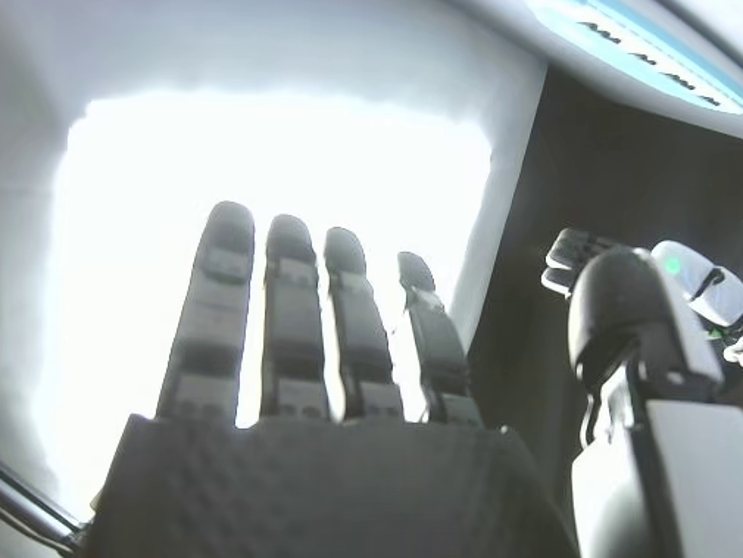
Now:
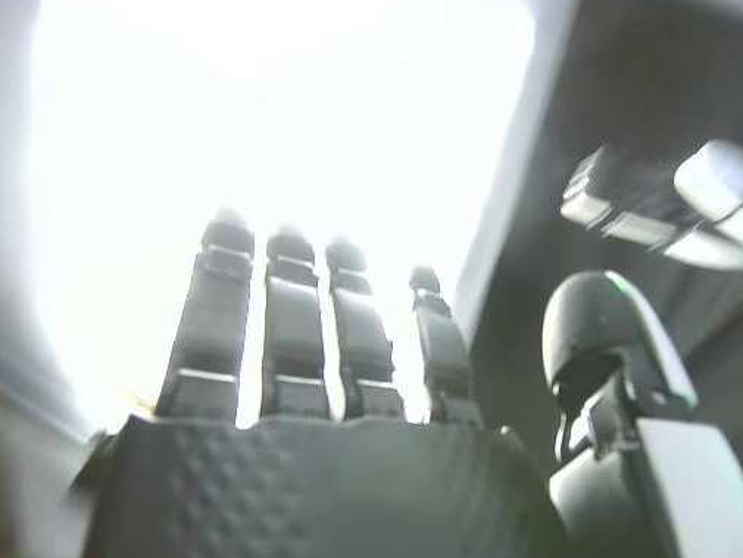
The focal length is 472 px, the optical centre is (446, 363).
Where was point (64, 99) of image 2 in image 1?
[69, 233]
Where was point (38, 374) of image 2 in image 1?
[20, 477]
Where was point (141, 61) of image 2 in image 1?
[140, 200]
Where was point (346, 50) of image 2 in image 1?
[322, 183]
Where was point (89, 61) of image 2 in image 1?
[94, 202]
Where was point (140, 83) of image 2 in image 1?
[138, 217]
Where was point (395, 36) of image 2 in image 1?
[366, 169]
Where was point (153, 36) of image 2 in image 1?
[152, 179]
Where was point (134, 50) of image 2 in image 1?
[135, 192]
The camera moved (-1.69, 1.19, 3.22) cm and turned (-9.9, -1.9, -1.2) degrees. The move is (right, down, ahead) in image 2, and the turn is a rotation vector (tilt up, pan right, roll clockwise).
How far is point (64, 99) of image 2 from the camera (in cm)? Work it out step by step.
Same point in image 1: (69, 233)
Lens distortion: too large to triangulate
Estimated depth: about 27.2 cm
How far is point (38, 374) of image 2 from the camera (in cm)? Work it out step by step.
Same point in image 1: (20, 477)
Lens distortion: too large to triangulate
Estimated depth: about 35.6 cm
